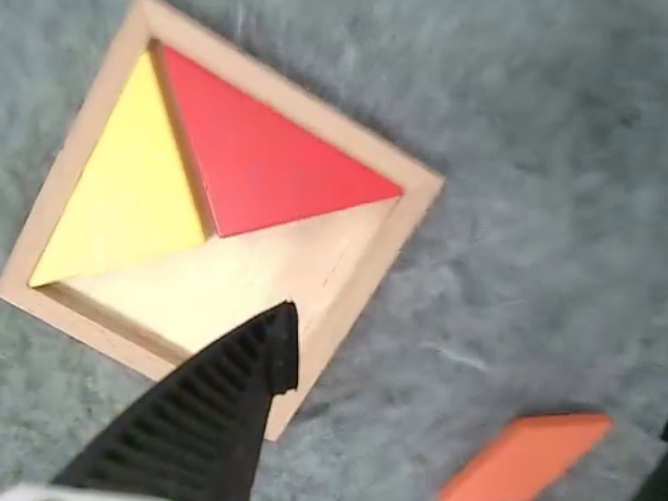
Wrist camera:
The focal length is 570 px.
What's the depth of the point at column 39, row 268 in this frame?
8.7 inches
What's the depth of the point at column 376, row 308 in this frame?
8.9 inches
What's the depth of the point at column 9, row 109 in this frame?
8.4 inches
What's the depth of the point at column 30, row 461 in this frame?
9.8 inches
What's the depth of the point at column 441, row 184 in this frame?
8.1 inches
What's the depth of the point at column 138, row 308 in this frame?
9.0 inches
